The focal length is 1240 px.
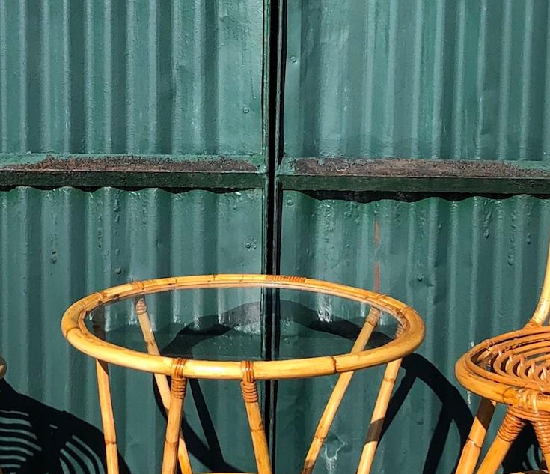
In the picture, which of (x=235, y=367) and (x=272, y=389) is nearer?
(x=235, y=367)

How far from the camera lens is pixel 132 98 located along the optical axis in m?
3.23

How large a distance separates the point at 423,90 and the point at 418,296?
54 centimetres

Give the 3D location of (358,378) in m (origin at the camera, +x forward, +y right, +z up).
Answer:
(3.31, 0.22, -0.38)

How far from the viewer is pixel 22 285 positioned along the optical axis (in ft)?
10.8

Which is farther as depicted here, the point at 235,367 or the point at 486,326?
the point at 486,326

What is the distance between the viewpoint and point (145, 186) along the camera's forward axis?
3.23m

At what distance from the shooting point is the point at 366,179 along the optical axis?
125 inches

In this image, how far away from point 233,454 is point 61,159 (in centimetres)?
92

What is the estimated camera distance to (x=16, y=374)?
11.0ft

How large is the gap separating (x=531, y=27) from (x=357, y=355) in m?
1.14

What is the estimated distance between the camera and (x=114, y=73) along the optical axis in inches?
127

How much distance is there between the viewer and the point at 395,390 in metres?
3.34

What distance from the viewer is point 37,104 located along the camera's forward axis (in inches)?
128

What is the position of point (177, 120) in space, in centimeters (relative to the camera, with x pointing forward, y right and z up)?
(324, -25, 30)

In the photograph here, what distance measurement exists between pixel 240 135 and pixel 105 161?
356 mm

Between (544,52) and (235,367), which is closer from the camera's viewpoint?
(235,367)

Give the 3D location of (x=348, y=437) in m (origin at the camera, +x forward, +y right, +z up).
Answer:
(3.34, 0.20, -0.54)

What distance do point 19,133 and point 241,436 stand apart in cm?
100

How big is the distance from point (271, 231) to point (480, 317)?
599mm

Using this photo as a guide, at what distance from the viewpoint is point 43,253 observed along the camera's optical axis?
3.28 meters
